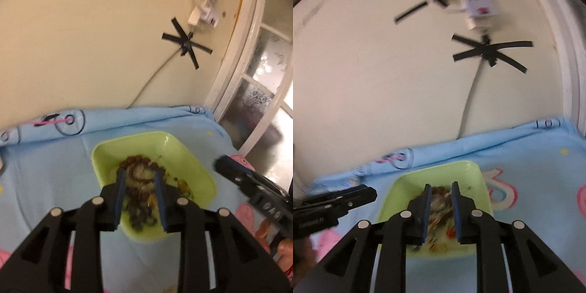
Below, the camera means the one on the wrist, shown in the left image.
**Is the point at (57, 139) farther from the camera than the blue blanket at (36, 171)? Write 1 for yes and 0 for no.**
1

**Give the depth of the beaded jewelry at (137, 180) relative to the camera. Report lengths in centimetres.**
Relative to the camera, the beaded jewelry at (137, 180) sits at a depth of 23.4 cm.

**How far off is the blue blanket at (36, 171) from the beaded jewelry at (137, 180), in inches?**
A string stretched from the beaded jewelry at (137, 180) to the blue blanket at (36, 171) would measure 7.5 in.

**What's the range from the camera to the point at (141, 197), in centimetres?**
The point at (141, 197) sits 21.1 cm from the camera.

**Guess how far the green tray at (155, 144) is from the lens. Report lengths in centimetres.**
From the lens, the green tray at (155, 144) is about 28.6 cm away.

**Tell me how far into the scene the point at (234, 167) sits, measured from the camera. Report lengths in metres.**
Looking through the camera, the point at (234, 167) is about 0.138 m away.

